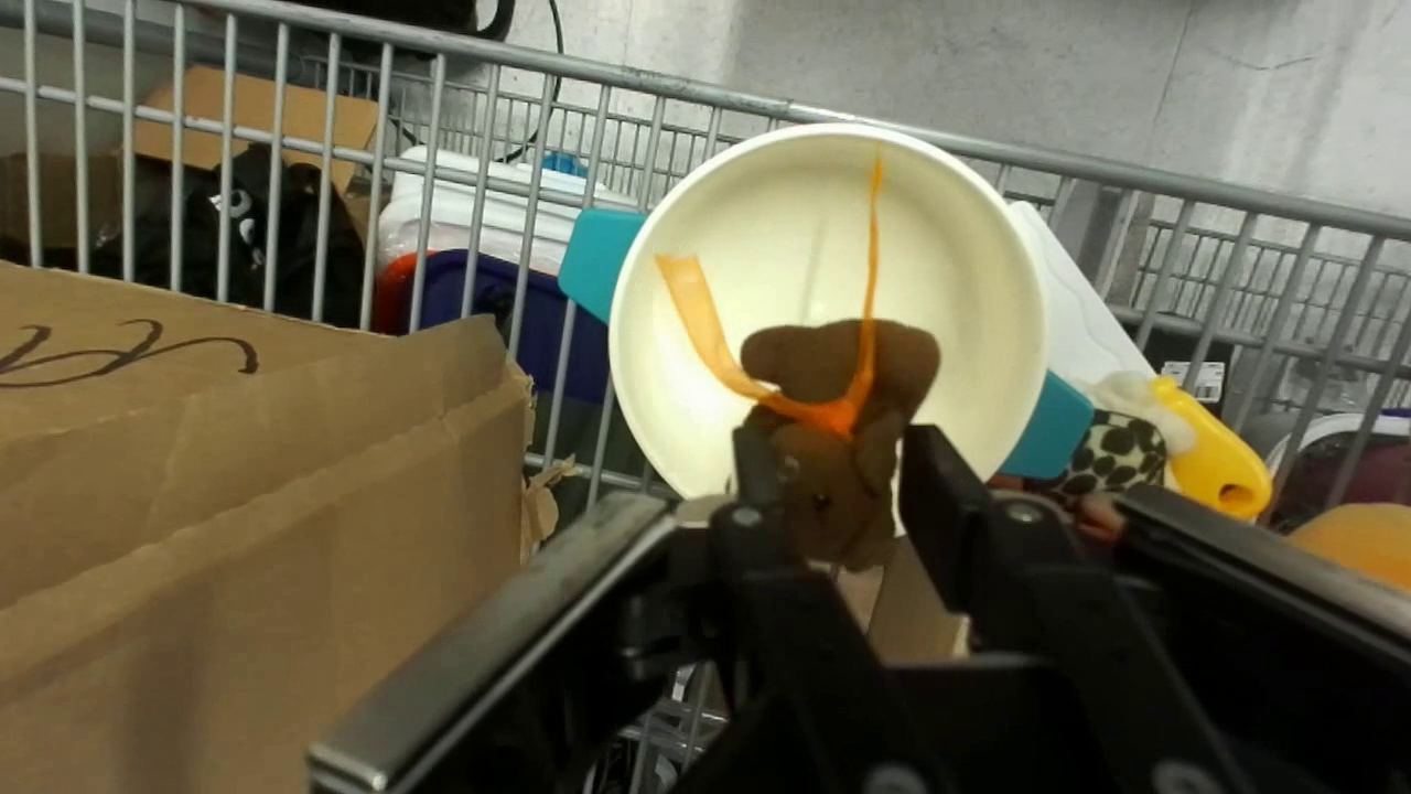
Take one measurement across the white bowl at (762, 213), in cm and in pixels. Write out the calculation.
Actual size ≈ 12.2 cm
Opposite edges: (610, 321), (1041, 291)
Size in the image = √((1041 − 610)² + (321 − 291)²) = 432 px
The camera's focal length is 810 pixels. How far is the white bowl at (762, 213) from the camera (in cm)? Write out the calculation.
Depth = focal length × actual size / size in the image = 810 × 12.2 / 432 = 22.9 cm
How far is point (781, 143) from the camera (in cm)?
22.1
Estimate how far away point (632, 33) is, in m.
0.98
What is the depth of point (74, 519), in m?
0.15
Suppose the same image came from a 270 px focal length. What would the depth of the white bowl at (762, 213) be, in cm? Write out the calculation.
Depth = focal length × actual size / size in the image = 270 × 12.2 / 432 = 7.6 cm
